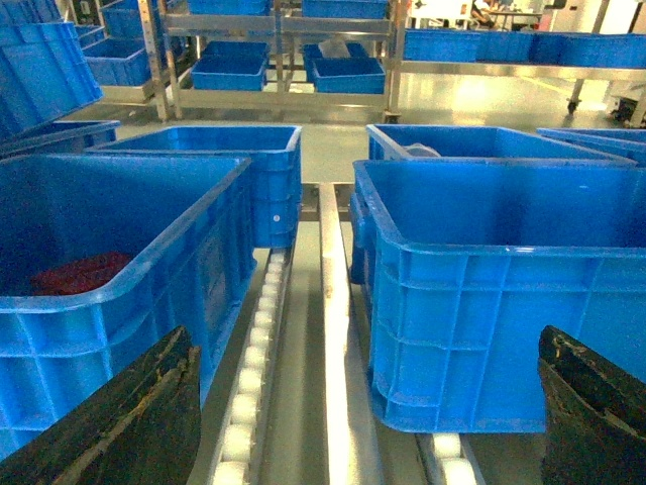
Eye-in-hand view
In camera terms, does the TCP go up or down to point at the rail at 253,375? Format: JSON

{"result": "down"}

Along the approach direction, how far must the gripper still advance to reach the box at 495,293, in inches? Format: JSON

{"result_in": 5.9}

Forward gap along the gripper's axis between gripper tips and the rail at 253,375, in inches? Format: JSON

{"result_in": 8.5}

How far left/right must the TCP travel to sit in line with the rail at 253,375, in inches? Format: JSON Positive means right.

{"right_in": -3.5}

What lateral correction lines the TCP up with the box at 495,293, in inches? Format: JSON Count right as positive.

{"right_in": 4.0}

